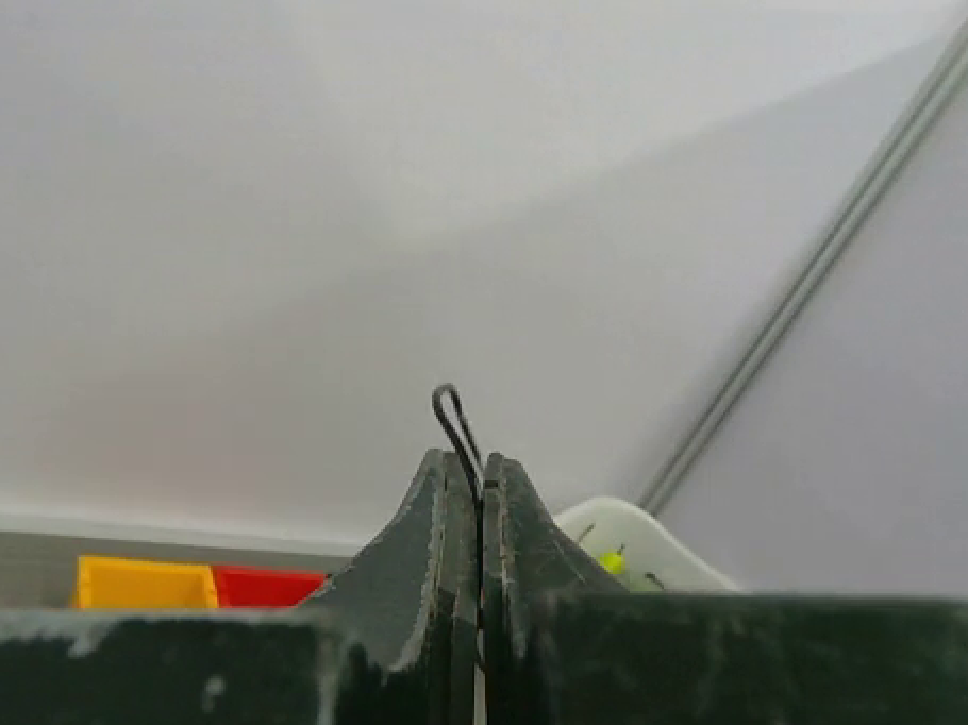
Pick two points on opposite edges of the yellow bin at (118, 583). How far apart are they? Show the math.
True span: about 11.7 cm
Edge pixels: (77, 582), (213, 582)
Apparent span = 213 - 77 = 136 px
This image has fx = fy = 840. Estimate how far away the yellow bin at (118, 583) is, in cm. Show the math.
Depth = focal length * true span / apparent span = 840 * 11.7 / 136 = 72.3 cm
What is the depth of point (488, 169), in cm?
85.5
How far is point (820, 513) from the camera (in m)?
1.063
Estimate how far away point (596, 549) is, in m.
1.152
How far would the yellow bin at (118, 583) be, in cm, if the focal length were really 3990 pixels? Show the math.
Depth = focal length * true span / apparent span = 3990 * 11.7 / 136 = 343.3 cm
